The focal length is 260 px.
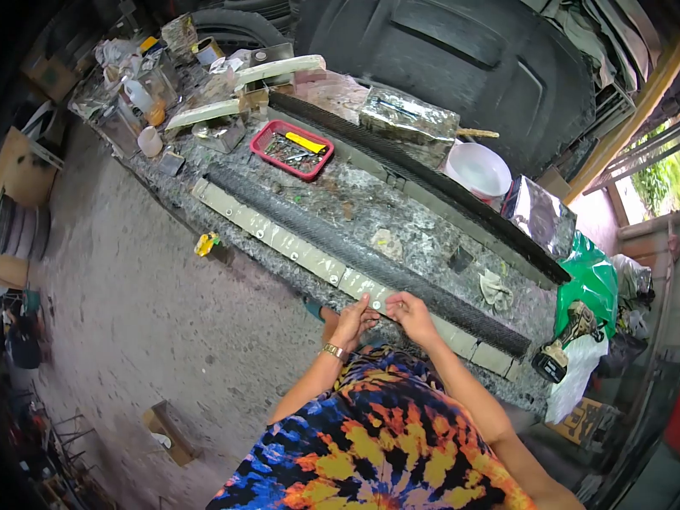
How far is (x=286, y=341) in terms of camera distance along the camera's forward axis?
1.386 metres

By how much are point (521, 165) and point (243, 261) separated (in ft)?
5.689

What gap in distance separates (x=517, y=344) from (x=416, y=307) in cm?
34.7

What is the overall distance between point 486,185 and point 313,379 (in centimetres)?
65.4

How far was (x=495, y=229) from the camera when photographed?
581mm

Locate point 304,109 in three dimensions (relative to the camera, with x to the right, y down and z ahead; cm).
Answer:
(-10.8, -41.5, 66.1)

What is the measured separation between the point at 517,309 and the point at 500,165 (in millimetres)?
405

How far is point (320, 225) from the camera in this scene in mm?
633

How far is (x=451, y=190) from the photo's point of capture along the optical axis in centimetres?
59.0

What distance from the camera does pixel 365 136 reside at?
0.612 metres

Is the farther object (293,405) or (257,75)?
(257,75)

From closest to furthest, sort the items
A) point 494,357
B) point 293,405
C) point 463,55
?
1. point 293,405
2. point 494,357
3. point 463,55

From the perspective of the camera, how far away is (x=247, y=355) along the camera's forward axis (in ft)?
4.527

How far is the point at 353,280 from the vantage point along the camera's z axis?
58.4 cm

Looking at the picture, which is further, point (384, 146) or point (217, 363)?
point (217, 363)

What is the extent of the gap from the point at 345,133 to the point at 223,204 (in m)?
0.373

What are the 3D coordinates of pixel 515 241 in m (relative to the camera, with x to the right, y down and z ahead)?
(0.449, -0.036, 0.560)

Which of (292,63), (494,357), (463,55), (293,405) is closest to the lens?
(293,405)

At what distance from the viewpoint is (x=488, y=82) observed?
0.981m

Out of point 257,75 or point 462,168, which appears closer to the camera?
point 462,168

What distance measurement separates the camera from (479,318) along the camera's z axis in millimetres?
559

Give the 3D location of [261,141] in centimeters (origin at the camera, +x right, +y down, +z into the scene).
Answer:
(-24.7, -34.6, 72.2)

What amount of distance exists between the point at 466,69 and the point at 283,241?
1299 millimetres
